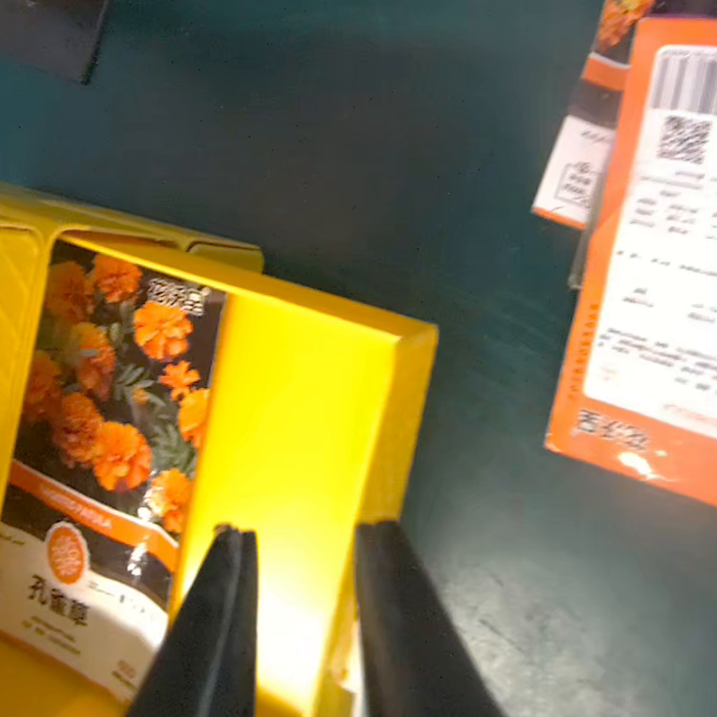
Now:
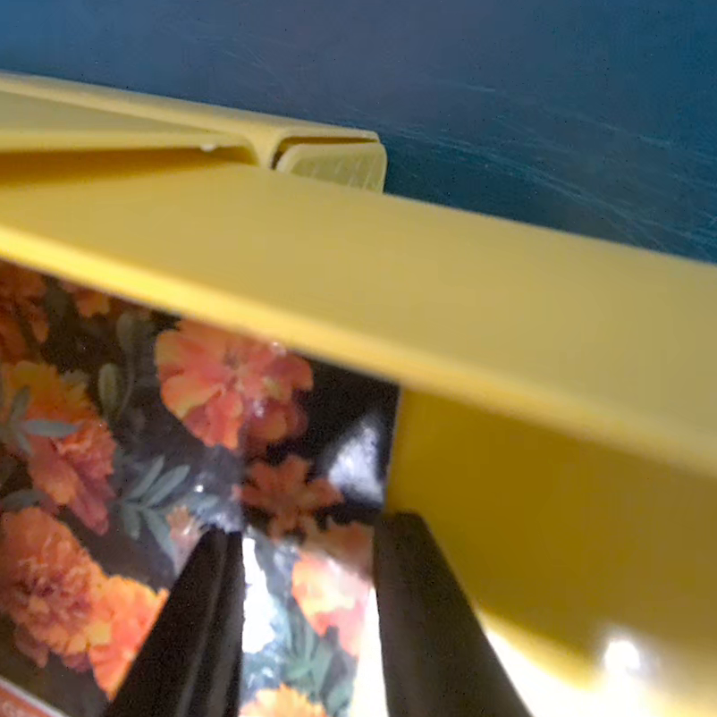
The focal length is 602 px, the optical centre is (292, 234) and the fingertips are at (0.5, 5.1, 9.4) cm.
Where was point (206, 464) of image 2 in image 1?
[149, 366]
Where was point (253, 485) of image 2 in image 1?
[166, 375]
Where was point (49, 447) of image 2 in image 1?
[87, 361]
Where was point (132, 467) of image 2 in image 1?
[121, 367]
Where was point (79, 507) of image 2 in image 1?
[96, 388]
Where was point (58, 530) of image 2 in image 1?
[86, 401]
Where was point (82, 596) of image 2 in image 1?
[93, 432]
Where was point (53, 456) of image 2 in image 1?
[88, 365]
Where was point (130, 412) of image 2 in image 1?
[121, 344]
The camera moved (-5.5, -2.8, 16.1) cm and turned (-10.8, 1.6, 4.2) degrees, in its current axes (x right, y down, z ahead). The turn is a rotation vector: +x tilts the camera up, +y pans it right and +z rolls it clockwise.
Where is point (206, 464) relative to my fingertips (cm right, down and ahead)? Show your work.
In image 1: (149, 366)
Lens distortion: small
With the camera's turn undone = (149, 366) rotated by (10.8, -1.6, -4.2) degrees = (141, 262)
Disparity in y = 262 - 464 = -202 px
Pixels from centre = 262 - 234 = 28 px
Depth = (focal length * move down - pixels from centre * move ahead) / disparity = (602 * (-2.8) - 28 * 16.1) / (-202) = (-1685.6 - 450.8) / (-202) = -2136.4 / (-202) = 10.6 cm
Right of the camera ≈ -1.5 cm
Down from the camera ≈ 3.8 cm
From the fingertips = (right, down, depth) - fingertips = (-1.5, 3.8, 10.6) - (0.5, 5.1, 9.4) = (-2.0, -1.3, 1.2) cm
Between the fingers? no
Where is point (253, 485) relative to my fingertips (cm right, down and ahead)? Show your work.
In image 1: (166, 375)
Lens distortion: small
With the camera's turn undone = (166, 375) rotated by (10.8, -1.6, -4.2) degrees = (158, 269)
Disparity in y = 269 - 485 = -216 px
Pixels from centre = 269 - 234 = 35 px
Depth = (focal length * move down - pixels from centre * move ahead) / disparity = (602 * (-2.8) - 35 * 16.1) / (-216) = (-1685.6 - 563.5) / (-216) = -2249.1 / (-216) = 10.4 cm
Right of the camera ≈ -0.7 cm
Down from the camera ≈ 4.0 cm
From the fingertips = (right, down, depth) - fingertips = (-0.7, 4.0, 10.4) - (0.5, 5.1, 9.4) = (-1.2, -1.1, 1.0) cm
Between the fingers? maybe
